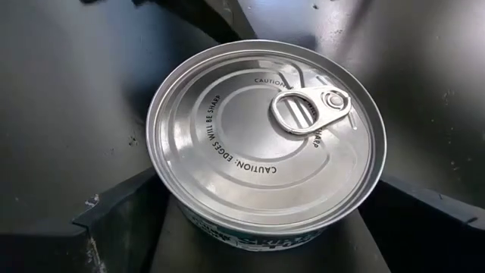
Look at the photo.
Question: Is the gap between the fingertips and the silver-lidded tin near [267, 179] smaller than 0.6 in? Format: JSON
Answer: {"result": false}

